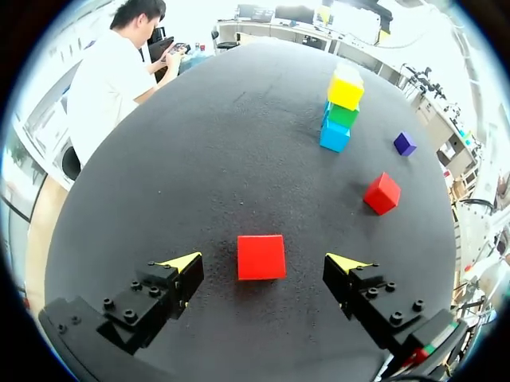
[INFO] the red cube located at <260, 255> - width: 30 millimeters
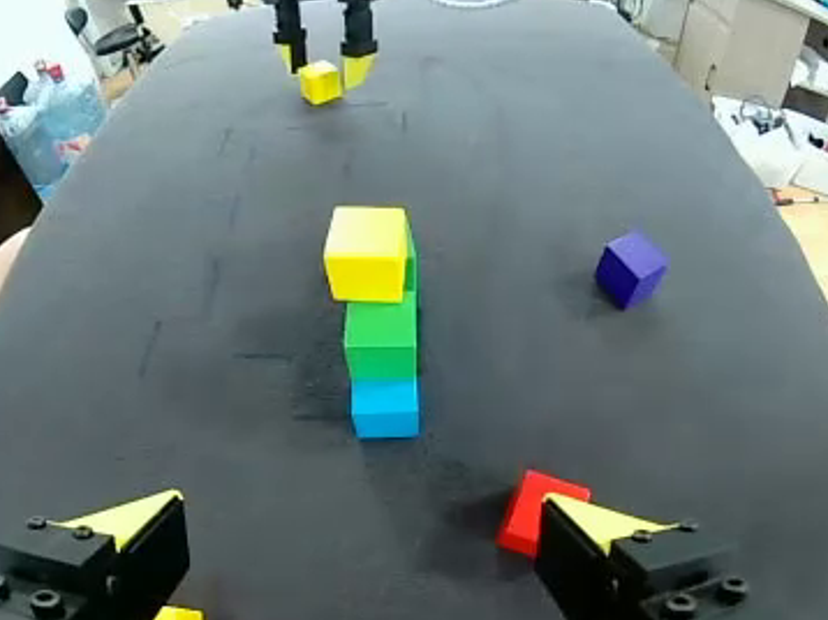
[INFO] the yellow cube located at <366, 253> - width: 32 millimeters
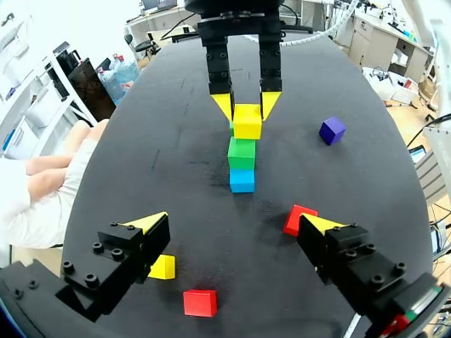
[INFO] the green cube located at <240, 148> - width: 30 millimeters
